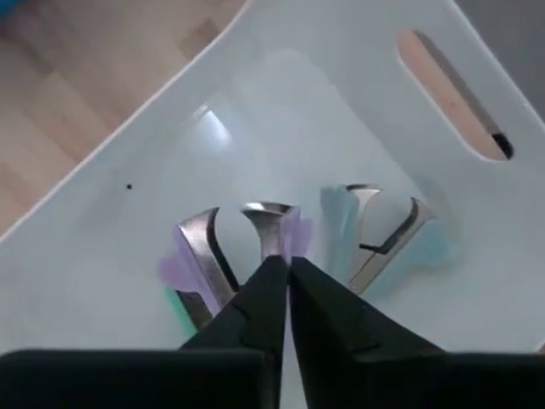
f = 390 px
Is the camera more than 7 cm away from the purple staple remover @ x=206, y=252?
Yes
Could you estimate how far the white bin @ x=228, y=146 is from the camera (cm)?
Somewhere near 17.8 cm.
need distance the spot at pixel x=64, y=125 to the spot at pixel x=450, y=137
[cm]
About 16.0 cm, straight-line.
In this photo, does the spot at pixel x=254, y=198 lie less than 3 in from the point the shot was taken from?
No
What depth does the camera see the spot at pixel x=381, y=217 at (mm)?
185 mm from the camera.
